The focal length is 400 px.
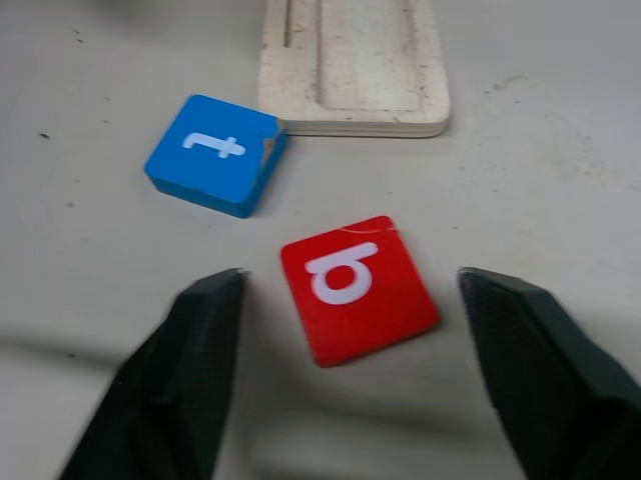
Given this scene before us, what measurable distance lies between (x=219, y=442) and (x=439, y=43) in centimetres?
13.2

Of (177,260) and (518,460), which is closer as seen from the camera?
(518,460)

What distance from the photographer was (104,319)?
3.72 inches

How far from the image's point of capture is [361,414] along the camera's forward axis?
8.6 cm

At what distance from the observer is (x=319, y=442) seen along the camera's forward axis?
83 millimetres

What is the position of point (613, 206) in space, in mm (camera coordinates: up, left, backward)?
(9, -83, -109)

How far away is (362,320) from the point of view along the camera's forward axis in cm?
9.2

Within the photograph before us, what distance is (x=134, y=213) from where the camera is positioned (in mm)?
107

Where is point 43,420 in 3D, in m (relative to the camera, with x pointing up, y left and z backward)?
(-0.039, 0.059, -0.085)

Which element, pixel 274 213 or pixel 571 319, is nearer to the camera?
pixel 571 319

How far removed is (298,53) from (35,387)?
11.7 centimetres

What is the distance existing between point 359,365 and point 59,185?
0.314ft

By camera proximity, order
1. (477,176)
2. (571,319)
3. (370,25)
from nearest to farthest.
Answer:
(571,319)
(477,176)
(370,25)

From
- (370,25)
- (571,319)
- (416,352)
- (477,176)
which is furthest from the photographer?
(370,25)

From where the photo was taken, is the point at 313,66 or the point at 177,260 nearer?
the point at 177,260

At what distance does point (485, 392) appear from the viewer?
0.285ft

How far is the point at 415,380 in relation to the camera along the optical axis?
0.09m

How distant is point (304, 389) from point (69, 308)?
0.198ft

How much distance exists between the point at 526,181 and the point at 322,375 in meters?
0.08

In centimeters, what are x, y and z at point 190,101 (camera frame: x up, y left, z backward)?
(4.0, 3.6, -11.4)

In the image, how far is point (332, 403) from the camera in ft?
0.28

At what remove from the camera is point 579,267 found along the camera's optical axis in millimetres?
101

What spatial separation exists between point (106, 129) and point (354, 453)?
11.3cm
